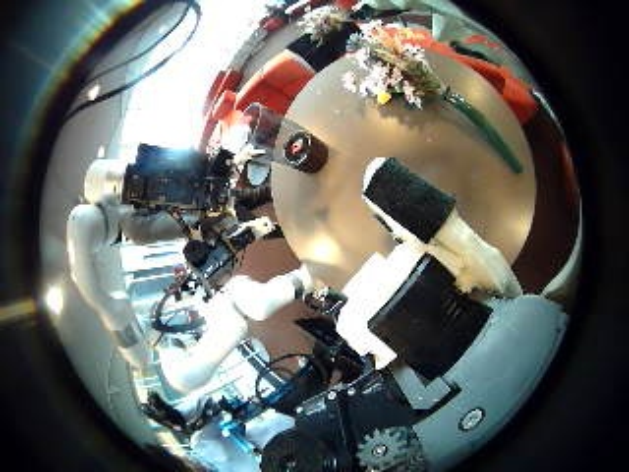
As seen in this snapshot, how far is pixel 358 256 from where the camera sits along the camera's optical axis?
15.82 inches

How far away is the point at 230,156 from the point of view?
0.617 ft

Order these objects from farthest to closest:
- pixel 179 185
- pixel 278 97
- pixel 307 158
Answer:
pixel 278 97, pixel 307 158, pixel 179 185

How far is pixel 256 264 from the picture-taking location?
2.193m

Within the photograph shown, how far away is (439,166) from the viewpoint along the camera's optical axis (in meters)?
0.255

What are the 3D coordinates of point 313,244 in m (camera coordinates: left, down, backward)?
(-0.012, 0.042, -0.497)

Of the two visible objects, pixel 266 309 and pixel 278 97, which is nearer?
pixel 266 309

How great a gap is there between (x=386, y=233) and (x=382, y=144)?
0.770ft

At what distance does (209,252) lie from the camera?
182mm

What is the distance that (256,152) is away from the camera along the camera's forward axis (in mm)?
207

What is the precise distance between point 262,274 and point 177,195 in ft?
7.094

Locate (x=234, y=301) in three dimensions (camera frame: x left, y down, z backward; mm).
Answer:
(212, 197, -368)

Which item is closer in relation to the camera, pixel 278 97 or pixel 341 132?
pixel 341 132

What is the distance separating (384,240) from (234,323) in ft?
1.512

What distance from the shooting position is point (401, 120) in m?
0.288

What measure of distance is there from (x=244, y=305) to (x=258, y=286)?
0.221ft

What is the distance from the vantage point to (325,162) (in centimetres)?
44.2
